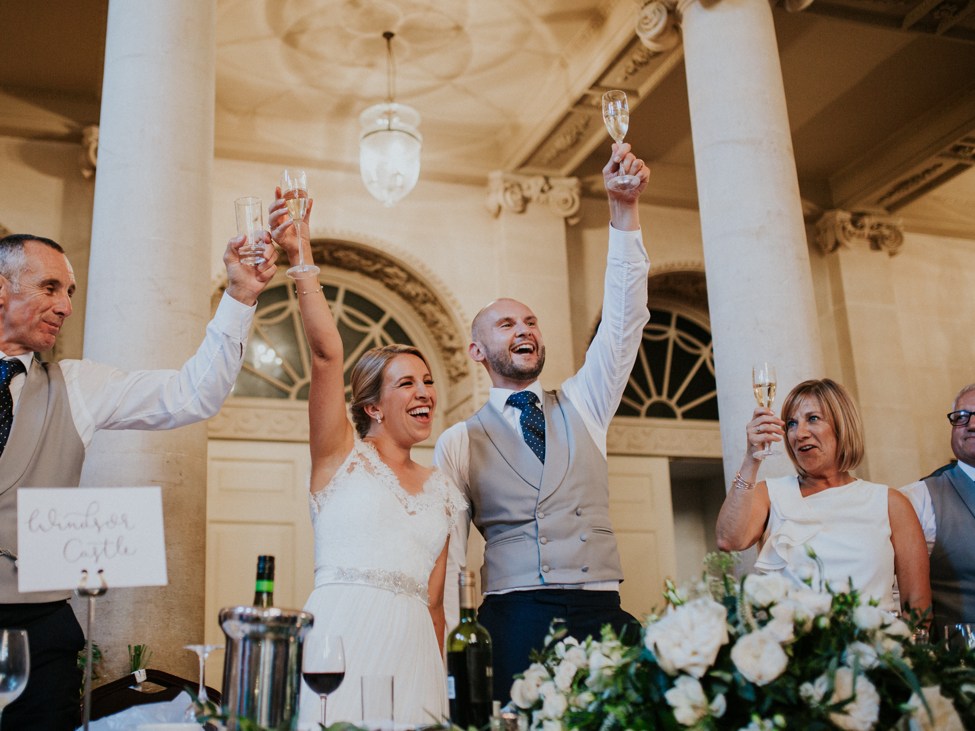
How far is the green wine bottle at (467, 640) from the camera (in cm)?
209.0
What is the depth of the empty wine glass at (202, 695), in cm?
204.1
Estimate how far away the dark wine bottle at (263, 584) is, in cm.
172.5
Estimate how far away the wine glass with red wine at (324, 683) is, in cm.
168.6
